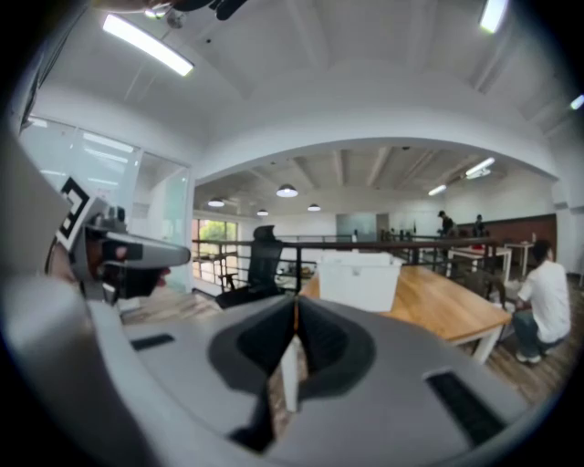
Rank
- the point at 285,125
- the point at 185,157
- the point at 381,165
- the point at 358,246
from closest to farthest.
the point at 358,246, the point at 285,125, the point at 185,157, the point at 381,165

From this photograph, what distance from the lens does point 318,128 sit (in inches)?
58.44

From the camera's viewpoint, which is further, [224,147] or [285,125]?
[224,147]

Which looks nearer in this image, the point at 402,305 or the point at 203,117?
the point at 402,305

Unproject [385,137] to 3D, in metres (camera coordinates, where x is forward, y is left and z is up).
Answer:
(1.194, -1.001, 1.037)

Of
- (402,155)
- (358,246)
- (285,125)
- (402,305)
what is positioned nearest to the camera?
(402,305)

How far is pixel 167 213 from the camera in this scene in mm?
1916

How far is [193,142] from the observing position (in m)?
2.07

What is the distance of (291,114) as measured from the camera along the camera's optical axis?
5.415 feet

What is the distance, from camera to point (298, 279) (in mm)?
1573

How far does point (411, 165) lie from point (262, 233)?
5511 mm

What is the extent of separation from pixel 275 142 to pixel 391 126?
58.65 inches

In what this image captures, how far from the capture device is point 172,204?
196.6cm

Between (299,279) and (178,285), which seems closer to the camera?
(299,279)

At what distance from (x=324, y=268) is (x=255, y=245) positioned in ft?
4.00

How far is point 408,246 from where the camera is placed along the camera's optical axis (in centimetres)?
115.0

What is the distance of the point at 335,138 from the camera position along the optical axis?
139.7 centimetres

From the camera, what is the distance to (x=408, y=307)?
0.46 meters

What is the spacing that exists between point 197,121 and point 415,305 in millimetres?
3935

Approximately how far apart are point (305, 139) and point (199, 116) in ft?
8.17

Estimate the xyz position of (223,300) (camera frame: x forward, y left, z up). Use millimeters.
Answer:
(1168, 708, -688)

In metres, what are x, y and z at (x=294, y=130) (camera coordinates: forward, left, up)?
(1.604, 0.017, 1.332)

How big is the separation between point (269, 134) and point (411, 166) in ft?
16.54
